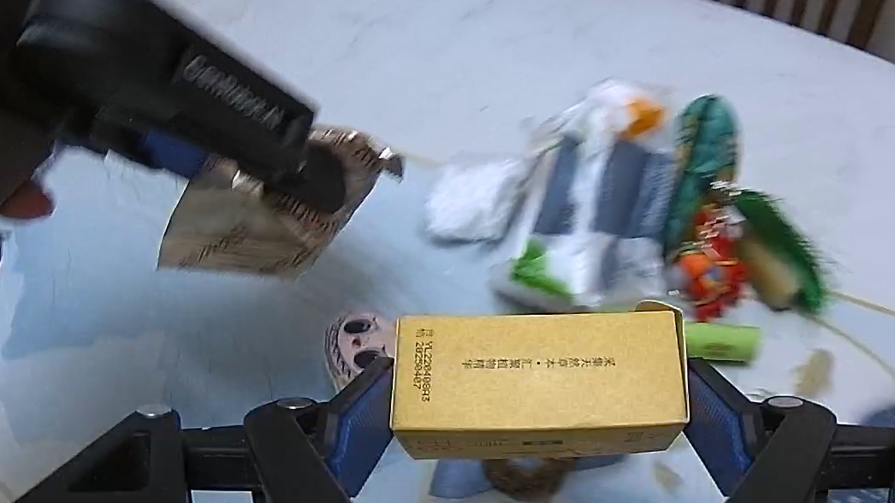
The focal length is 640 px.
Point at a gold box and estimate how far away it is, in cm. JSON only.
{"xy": [538, 381], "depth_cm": 12.8}
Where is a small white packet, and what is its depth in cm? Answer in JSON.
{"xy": [465, 204], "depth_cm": 32.6}
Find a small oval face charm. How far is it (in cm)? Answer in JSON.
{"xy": [351, 342], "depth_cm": 24.5}
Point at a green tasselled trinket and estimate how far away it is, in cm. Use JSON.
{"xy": [767, 245], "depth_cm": 30.8}
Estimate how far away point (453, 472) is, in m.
0.24
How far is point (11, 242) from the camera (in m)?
0.31
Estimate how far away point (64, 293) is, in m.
0.29
